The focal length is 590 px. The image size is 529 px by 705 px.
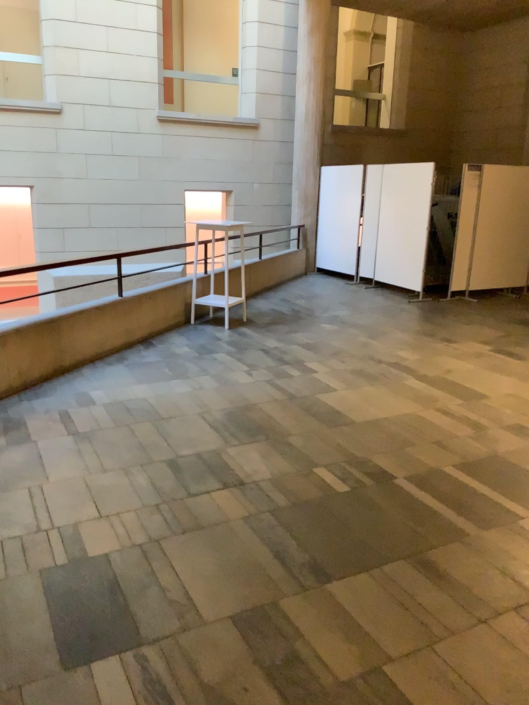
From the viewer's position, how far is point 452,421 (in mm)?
4219

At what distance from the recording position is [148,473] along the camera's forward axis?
3352 mm

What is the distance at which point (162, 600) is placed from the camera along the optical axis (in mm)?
2336

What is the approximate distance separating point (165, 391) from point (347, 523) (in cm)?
213

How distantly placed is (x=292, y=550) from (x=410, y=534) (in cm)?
60

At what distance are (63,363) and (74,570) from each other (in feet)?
8.96

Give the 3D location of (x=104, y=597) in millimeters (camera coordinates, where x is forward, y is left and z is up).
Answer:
(2340, 632, -1008)

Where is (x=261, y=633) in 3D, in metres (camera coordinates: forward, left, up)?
(2.18, 0.01, -1.07)

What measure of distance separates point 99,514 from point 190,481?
0.55 m

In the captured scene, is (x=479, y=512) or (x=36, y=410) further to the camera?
(x=36, y=410)

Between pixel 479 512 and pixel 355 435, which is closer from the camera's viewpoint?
pixel 479 512

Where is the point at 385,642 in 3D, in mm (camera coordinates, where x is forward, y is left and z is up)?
(2158, -450, -1091)

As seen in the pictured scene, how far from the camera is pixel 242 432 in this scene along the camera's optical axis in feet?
13.0

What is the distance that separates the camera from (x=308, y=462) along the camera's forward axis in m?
3.56

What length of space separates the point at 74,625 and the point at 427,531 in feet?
5.42

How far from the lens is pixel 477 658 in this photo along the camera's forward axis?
6.85 feet

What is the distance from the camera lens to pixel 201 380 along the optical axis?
4871mm

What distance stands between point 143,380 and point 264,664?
306cm

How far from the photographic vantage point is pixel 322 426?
4082 mm

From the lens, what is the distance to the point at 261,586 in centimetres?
243
